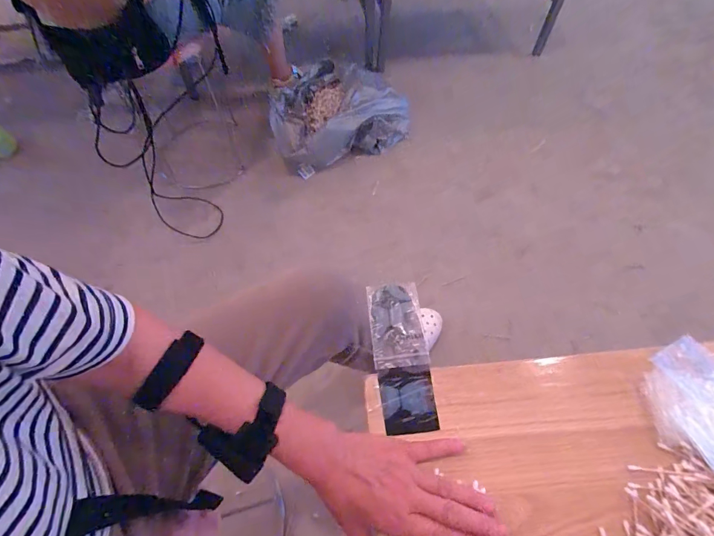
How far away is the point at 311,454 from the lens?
335 millimetres

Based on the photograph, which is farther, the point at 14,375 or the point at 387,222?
the point at 387,222

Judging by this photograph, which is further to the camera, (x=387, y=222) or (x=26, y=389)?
(x=387, y=222)

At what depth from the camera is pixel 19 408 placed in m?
0.232

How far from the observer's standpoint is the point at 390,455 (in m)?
0.360

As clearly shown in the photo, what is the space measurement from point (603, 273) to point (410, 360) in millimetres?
951

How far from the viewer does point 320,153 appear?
125.4 centimetres

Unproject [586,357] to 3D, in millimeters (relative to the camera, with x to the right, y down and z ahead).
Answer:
(277, 108, 427)

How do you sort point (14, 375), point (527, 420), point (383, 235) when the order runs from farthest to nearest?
point (383, 235) → point (527, 420) → point (14, 375)

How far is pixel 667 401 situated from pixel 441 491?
0.894 ft

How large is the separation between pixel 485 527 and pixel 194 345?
324mm

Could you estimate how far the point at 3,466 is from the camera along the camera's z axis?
0.667ft

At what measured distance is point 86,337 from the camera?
0.251 meters

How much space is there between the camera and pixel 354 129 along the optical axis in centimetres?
121.1

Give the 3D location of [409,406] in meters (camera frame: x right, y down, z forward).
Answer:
(0.060, 0.157, 0.403)

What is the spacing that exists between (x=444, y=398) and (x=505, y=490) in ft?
0.339

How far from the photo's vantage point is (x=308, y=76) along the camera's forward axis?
1315mm

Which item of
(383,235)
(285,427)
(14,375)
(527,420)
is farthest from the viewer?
(383,235)

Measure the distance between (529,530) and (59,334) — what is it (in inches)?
17.22

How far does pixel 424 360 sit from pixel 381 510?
157mm

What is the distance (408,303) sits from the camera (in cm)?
45.7

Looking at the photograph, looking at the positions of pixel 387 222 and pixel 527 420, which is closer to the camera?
pixel 527 420

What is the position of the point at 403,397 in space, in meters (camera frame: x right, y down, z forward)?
(0.054, 0.149, 0.407)
